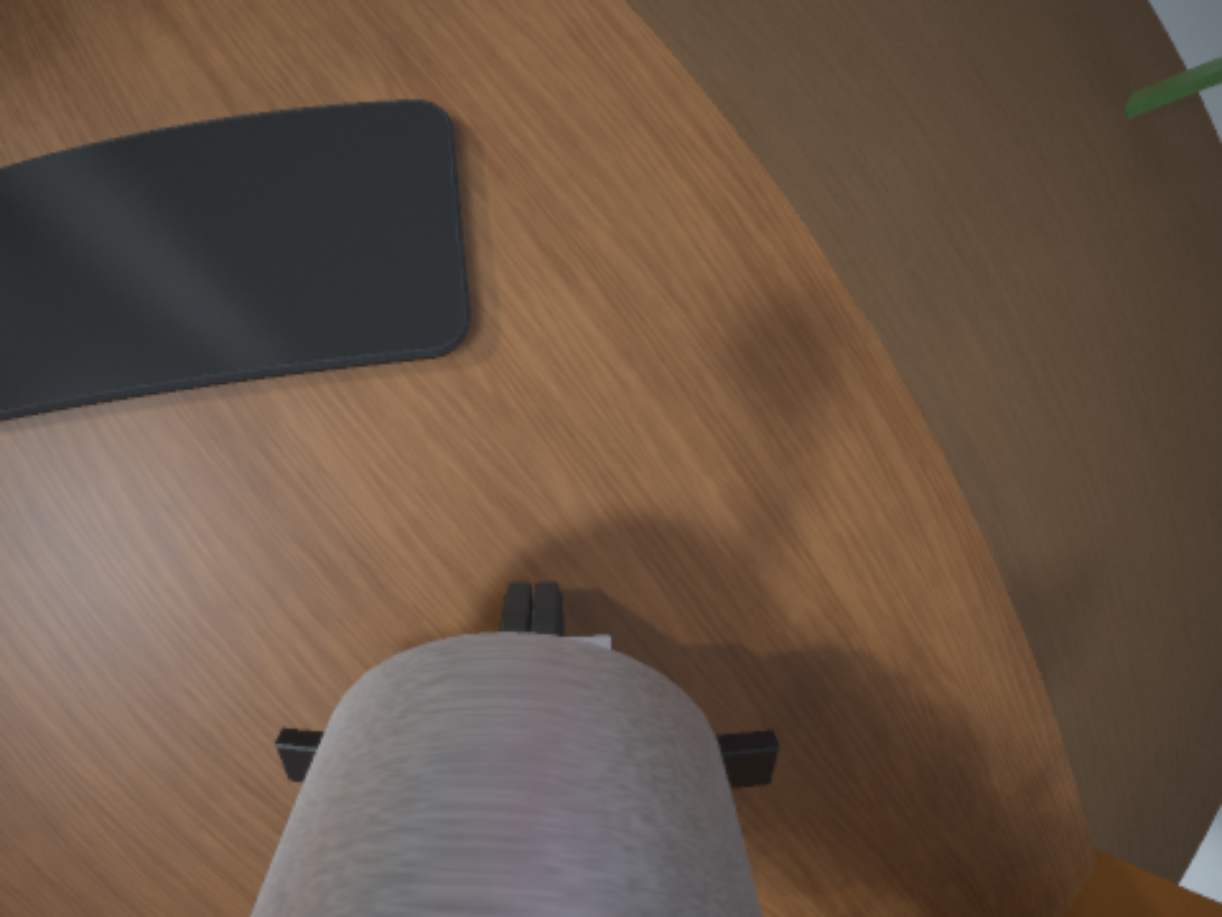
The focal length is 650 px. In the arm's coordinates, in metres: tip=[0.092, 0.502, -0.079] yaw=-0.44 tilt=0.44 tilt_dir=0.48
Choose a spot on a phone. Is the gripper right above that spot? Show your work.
Phone: at (207, 258)
Going straight down, the gripper lands at: (529, 604)
Gap right in the image ≈ -0.089 m
Gap up in the image ≈ 0.094 m
Image right, in the arm's axes = (cos(yaw), sin(yaw)) = (cos(-0.44), sin(-0.44)) = (0.905, -0.426)
Image up, in the arm's axes = (-sin(yaw), cos(yaw)) = (0.426, 0.905)
Move = gap right * image right + gap up * image up = -0.089 * (0.905, -0.426) + 0.094 * (0.426, 0.905) = (-0.041, 0.123) m
New position = tip + move = (0.092, 0.502) + (-0.041, 0.123) = (0.051, 0.625) m
Distance to move = sqrt((-0.041)^2 + 0.123^2) = 0.130 m
Lined up (within 0.02 m)? 0.130 >= 0.02, so no
